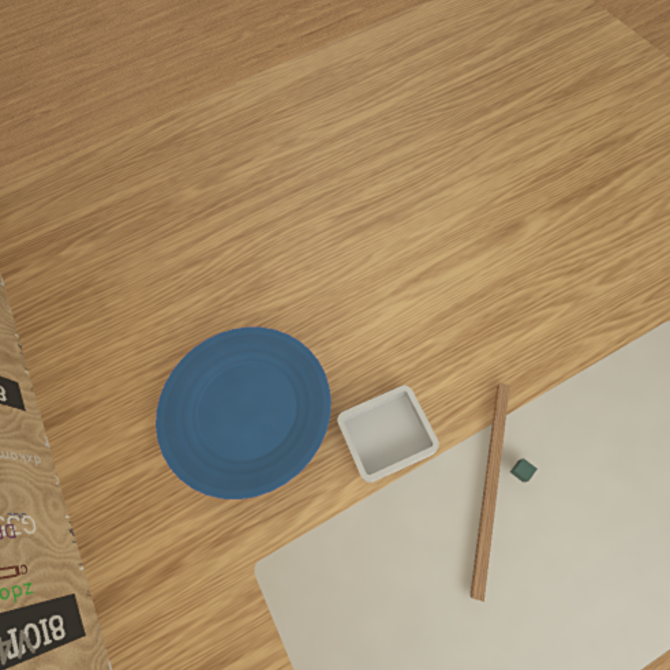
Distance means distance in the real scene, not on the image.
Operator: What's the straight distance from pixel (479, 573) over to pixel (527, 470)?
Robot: 138 millimeters
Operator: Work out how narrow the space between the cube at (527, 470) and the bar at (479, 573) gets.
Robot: 16 millimeters
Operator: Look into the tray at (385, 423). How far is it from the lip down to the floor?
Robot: 21 millimeters
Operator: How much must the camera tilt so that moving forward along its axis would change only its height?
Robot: 26°
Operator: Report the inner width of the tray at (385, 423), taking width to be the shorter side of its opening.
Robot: 83 millimeters
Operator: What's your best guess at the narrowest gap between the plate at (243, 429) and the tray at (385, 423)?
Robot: 12 millimeters
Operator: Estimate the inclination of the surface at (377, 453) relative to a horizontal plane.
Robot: 0°
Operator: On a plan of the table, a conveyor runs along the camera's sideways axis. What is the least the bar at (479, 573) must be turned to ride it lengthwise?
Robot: 75°
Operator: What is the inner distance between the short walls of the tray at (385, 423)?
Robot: 94 millimeters
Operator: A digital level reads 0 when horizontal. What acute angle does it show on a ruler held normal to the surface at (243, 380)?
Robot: 90°
